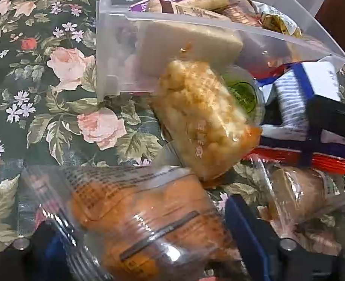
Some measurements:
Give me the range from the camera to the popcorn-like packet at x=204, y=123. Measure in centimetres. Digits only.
12.7

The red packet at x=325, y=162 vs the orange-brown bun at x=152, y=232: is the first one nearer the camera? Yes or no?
no

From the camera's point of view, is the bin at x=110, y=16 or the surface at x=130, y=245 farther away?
bin at x=110, y=16

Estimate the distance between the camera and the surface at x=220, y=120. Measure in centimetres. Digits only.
12.4

